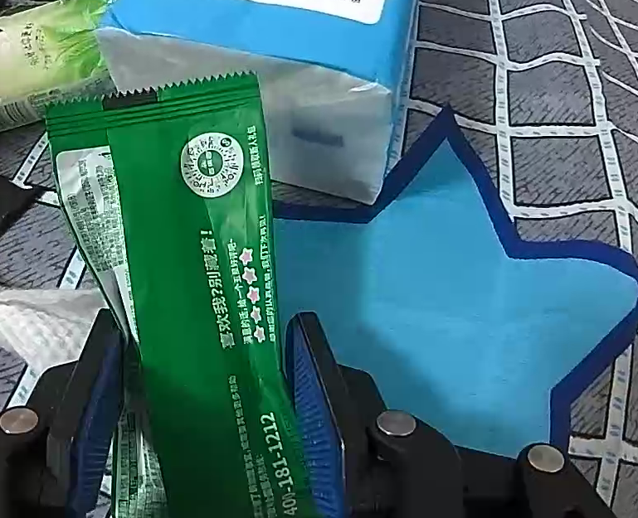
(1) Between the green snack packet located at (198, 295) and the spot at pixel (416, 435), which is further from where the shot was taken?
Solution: green snack packet located at (198, 295)
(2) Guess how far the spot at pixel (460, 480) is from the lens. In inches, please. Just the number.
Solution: 2.9
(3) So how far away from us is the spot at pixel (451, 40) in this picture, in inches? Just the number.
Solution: 8.3
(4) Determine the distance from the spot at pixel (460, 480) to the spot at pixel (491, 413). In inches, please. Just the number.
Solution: 2.4
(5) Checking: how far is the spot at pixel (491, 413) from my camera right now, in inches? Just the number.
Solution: 5.1
